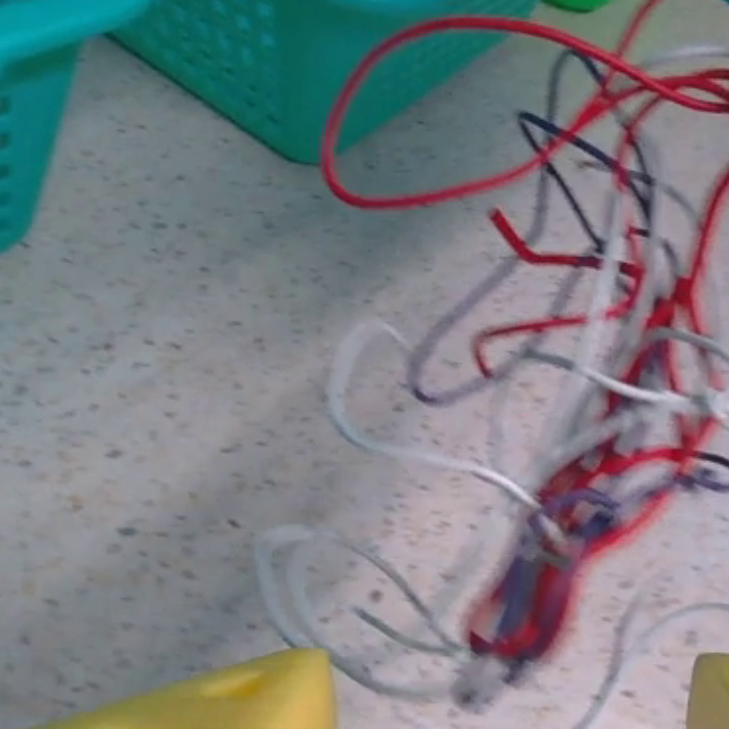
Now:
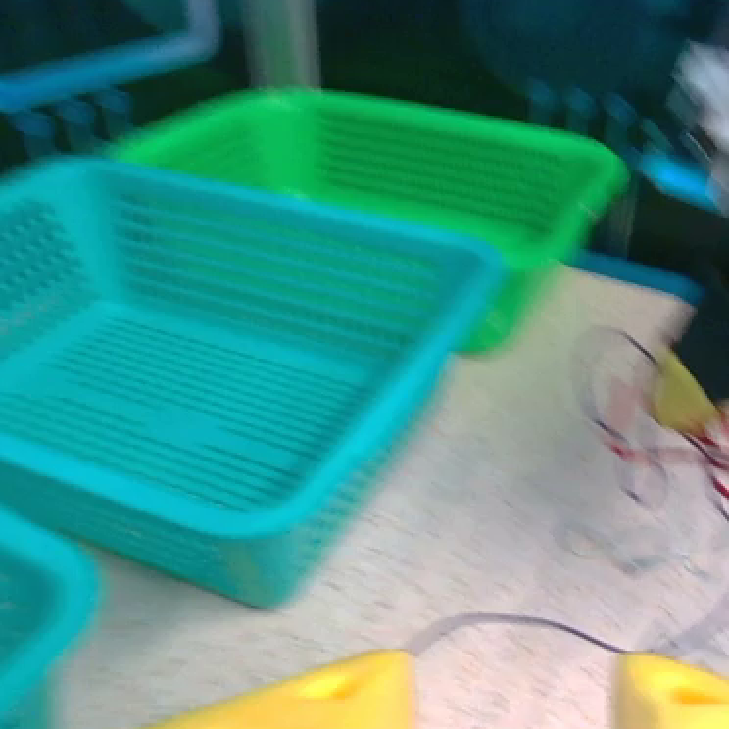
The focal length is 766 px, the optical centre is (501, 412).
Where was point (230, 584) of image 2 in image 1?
[265, 110]
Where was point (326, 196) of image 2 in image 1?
out of view
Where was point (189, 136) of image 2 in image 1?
out of view
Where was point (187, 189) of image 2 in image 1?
out of view
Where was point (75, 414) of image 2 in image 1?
out of view
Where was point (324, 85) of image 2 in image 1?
out of view
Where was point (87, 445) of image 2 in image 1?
out of view
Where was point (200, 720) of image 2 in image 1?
on the gripper
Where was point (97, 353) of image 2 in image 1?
out of view
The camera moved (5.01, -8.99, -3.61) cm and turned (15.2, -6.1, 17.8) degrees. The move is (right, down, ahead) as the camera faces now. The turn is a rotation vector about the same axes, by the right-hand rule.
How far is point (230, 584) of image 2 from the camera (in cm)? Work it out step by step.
Match in image 1: (265, 110)
Lens distortion: small
Corrected for the turn = (265, 110) rotated by (-15.2, 6.1, -17.8) degrees = (317, 395)
Parallax in y = 395 − 584 = -189 px
Pixels from centre = 395 − 412 = -17 px
Depth = (focal length × move down − pixels from centre × move ahead) ÷ parallax = (766 × (-8.99) − (-17) × (-3.61)) ÷ (-189) = (-6886.34 − 61.37) ÷ (-189) = -6947.71 ÷ (-189) = 36.8 cm
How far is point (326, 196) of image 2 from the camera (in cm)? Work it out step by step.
Match in image 1: out of view, so can't triangulate
Estimated depth ≈ 76.5 cm
